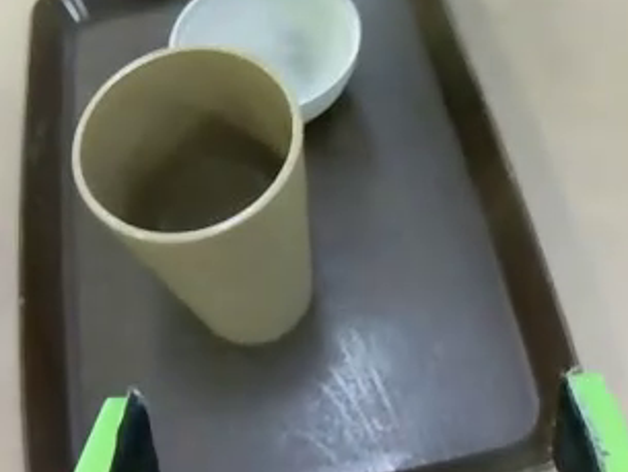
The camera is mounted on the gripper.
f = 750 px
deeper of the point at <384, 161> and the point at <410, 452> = point at <384, 161>
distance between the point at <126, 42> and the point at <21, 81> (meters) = 0.084
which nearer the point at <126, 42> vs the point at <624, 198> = point at <624, 198>
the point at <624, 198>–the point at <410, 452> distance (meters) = 0.199
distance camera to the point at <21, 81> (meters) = 0.511
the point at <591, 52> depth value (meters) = 0.479
